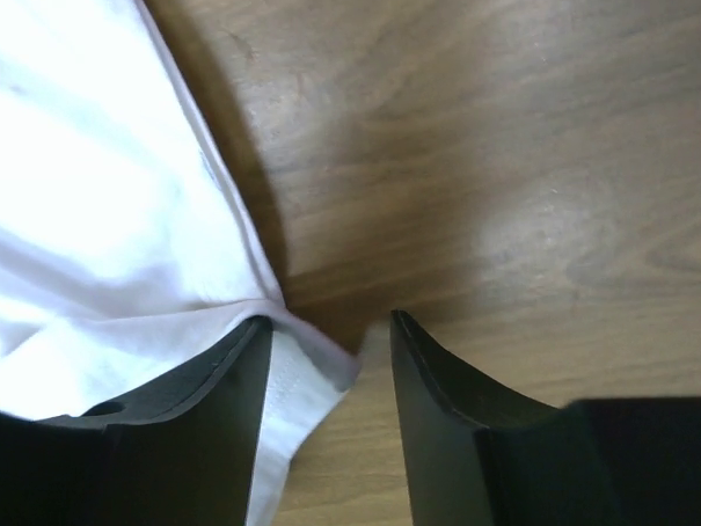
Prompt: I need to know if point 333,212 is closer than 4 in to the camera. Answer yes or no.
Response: no

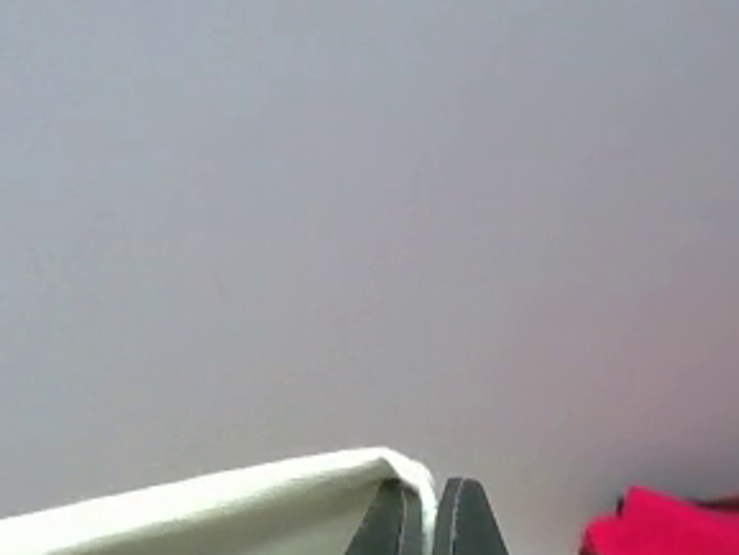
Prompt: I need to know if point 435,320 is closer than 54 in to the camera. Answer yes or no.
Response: yes

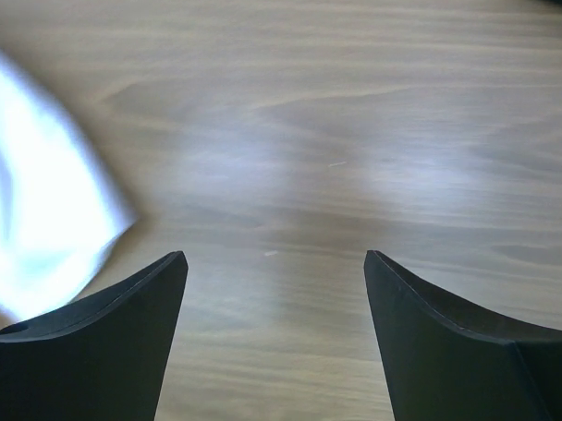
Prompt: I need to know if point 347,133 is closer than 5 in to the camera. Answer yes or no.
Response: no

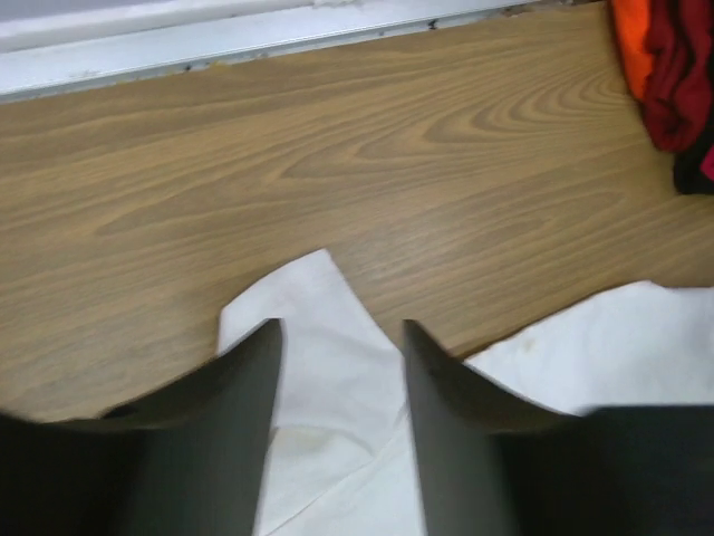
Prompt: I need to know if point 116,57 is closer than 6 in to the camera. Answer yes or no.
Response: no

